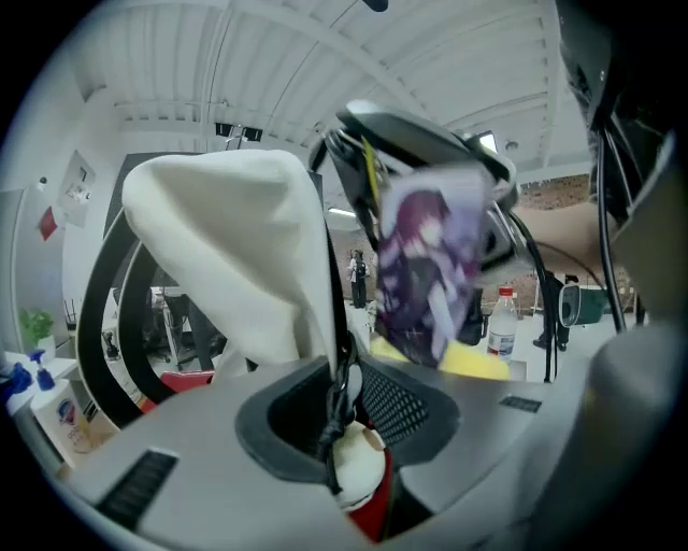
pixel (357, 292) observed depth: 203.3 in
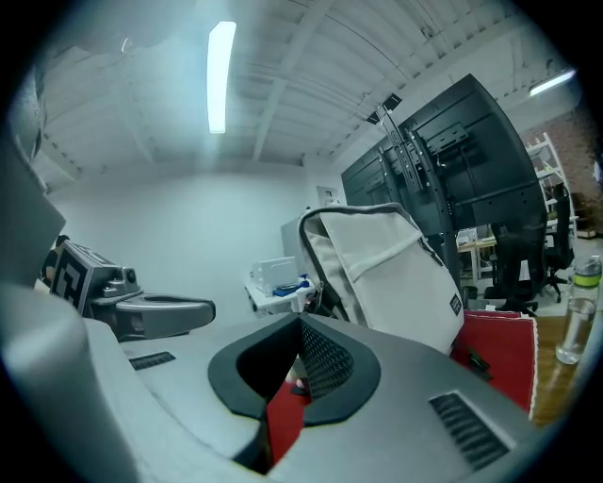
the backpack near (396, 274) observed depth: 7.9 in
